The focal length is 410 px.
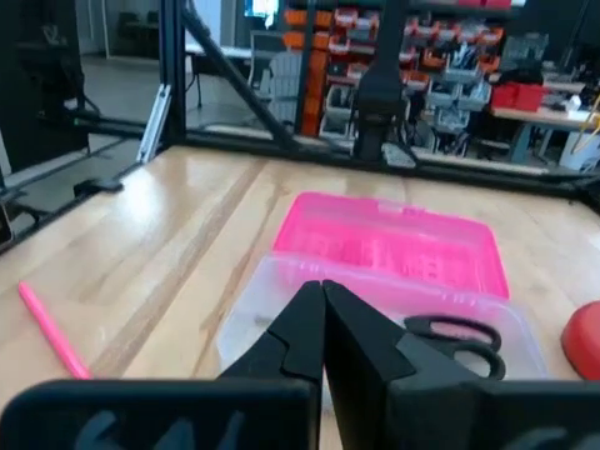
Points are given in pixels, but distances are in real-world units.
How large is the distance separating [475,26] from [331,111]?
2.746 feet

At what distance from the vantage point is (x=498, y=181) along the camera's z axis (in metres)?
0.706

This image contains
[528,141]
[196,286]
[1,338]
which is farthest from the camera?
[528,141]

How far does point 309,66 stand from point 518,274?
2236 millimetres

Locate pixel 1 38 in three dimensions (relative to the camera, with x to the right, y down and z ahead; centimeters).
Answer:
(-165.1, -103.5, 213.9)

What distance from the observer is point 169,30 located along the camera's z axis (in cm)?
66.0

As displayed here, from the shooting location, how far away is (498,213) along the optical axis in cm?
61.0

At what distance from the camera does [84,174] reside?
8.609ft

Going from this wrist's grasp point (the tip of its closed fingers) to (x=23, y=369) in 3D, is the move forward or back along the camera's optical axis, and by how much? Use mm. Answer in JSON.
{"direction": "forward", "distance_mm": 153}

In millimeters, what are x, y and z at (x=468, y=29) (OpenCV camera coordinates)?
(815, -952, 1995)

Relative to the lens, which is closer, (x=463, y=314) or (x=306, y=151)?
(x=463, y=314)

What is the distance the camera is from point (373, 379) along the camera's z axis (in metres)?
0.063

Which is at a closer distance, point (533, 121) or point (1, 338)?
point (1, 338)

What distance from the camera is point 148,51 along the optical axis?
443.6 centimetres

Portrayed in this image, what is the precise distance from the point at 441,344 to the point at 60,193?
2.563 meters

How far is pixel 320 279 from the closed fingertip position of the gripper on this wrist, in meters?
0.253

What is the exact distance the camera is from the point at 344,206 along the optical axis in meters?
0.469

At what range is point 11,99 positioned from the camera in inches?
89.39

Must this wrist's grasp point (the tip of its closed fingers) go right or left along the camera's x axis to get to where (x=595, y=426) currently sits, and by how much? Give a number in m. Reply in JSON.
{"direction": "right", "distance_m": 0.021}

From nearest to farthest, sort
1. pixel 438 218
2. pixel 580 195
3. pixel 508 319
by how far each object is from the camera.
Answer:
pixel 508 319 → pixel 438 218 → pixel 580 195

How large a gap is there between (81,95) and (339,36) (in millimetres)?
1860

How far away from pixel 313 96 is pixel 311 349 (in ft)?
8.365

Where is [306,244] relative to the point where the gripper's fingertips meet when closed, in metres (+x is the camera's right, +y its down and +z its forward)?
(0.001, 0.001, 0.314)

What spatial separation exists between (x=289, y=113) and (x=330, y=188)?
209.6cm

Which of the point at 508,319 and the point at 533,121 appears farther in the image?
the point at 533,121

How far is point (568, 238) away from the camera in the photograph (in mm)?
553

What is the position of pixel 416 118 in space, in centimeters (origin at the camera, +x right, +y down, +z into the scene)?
(62.6, -57.6, 220.6)
